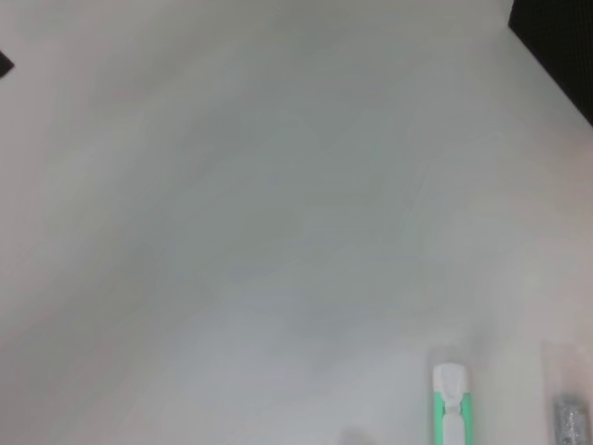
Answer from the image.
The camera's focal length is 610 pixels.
what is distance of the point at (574,223) to the camera
Use centimeters. Round it.
Answer: 27cm
Need depth of the point at (190,301) from the camera. Use centimeters. Round it.
Answer: 30cm
Checking: how far is the point at (114,235) from the point at (419,224)? Use centimeters. Round it.
Answer: 15cm
Find the depth of the point at (252,239). Use centimeters. Round it.
Answer: 30cm
